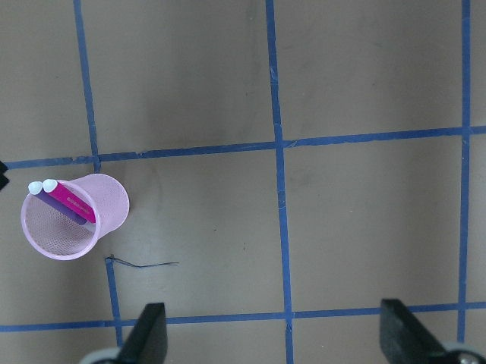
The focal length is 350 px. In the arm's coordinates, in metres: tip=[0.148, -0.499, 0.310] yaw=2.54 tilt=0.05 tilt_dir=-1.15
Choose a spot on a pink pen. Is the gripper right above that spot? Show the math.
Pink pen: at (53, 187)
Going straight down, the gripper lands at: (265, 205)
Offset right in the image ~ -0.220 m
Offset up in the image ~ 0.041 m
Image right, in the arm's axes = (cos(yaw), sin(yaw)) = (cos(2.54), sin(2.54)) = (-0.824, 0.566)
Image up, in the arm's axes = (-sin(yaw), cos(yaw)) = (-0.566, -0.824)
Move = offset right * image right + offset up * image up = -0.220 * (-0.824, 0.566) + 0.041 * (-0.566, -0.824) = (0.158, -0.158) m
Target = tip + move = (0.148, -0.499) + (0.158, -0.158) = (0.306, -0.657) m
Distance to move = sqrt(0.158**2 + (-0.158)**2) = 0.223 m
Lined up (within 0.02 m)? 0.223 >= 0.02, so no
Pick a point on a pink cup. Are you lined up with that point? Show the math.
Pink cup: at (56, 236)
Going straight down, the gripper lands at: (265, 205)
Offset right in the image ~ -0.254 m
Offset up in the image ~ -0.024 m
Image right, in the arm's axes = (cos(yaw), sin(yaw)) = (cos(2.54), sin(2.54)) = (-0.824, 0.566)
Image up, in the arm's axes = (-sin(yaw), cos(yaw)) = (-0.566, -0.824)
Move = offset right * image right + offset up * image up = -0.254 * (-0.824, 0.566) + (-0.024) * (-0.566, -0.824) = (0.223, -0.124) m
Target = tip + move = (0.148, -0.499) + (0.223, -0.124) = (0.371, -0.623) m
Distance to move = sqrt(0.223**2 + (-0.124)**2) = 0.255 m
Lined up (within 0.02 m)? 0.255 >= 0.02, so no
